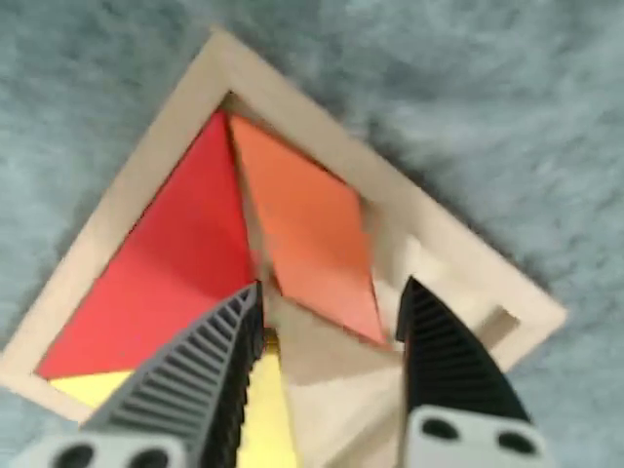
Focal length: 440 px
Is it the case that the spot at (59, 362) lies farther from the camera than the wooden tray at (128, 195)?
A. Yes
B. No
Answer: A.
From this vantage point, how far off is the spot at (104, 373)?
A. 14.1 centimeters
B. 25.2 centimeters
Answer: A.
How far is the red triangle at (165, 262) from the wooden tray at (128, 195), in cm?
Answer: 2.1 centimeters
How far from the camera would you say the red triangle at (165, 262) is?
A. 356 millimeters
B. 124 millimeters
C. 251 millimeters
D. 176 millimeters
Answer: B.
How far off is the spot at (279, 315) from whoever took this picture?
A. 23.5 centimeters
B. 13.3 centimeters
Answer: B.
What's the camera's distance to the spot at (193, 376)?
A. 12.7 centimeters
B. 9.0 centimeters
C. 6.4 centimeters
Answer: B.
